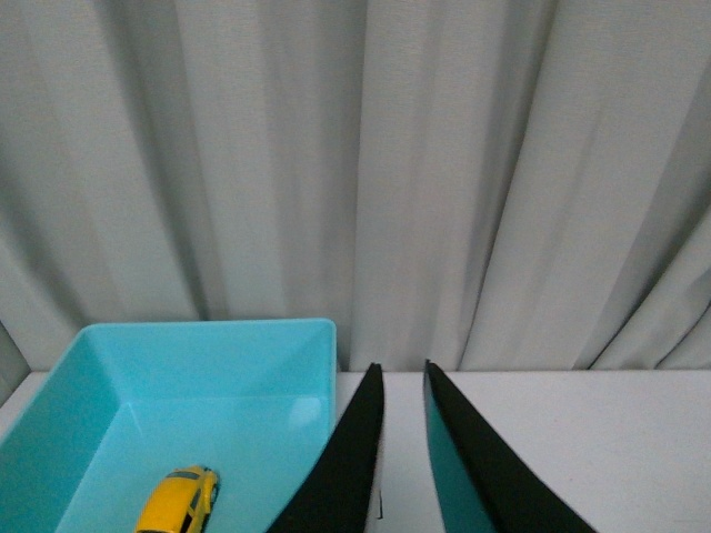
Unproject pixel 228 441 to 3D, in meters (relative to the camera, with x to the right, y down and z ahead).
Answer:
(-0.125, 0.166, 0.434)

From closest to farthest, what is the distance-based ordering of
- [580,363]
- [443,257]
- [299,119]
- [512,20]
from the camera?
[512,20]
[299,119]
[443,257]
[580,363]

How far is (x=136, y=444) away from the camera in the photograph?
1.417 feet

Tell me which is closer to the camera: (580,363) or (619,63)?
(619,63)

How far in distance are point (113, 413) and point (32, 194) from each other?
0.229 m

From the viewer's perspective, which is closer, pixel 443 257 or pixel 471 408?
pixel 471 408

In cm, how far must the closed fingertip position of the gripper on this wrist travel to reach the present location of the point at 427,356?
40.5

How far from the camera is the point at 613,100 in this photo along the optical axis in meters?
0.316

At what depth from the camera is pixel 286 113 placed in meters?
0.333

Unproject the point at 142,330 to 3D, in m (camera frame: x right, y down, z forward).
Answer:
(-0.205, 0.055, 0.425)

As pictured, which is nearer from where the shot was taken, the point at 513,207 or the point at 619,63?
the point at 619,63

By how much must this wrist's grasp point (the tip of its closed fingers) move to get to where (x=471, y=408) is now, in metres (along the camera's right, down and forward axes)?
(0.013, 0.004, -0.019)

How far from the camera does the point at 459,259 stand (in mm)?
409

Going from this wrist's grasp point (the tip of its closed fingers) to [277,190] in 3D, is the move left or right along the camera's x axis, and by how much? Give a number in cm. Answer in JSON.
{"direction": "left", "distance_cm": 7.3}

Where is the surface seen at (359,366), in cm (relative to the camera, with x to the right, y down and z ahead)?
(0.5, 10.6, 50.1)

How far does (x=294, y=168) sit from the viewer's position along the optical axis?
1.184 ft

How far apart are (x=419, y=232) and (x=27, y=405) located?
1.141 ft

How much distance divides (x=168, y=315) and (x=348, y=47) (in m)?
0.305

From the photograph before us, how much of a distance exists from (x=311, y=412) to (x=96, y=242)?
0.867 feet

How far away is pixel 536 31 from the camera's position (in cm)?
30.6

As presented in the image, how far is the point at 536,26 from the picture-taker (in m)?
0.303

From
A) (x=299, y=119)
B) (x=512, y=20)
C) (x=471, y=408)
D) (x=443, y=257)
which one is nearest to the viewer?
(x=471, y=408)

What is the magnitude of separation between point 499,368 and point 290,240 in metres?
0.281

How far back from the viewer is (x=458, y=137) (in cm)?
33.6

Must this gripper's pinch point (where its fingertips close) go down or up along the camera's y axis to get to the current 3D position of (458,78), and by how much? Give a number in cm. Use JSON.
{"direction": "up", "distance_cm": 15.8}

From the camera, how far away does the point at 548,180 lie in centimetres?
35.2

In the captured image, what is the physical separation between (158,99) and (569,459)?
0.487 meters
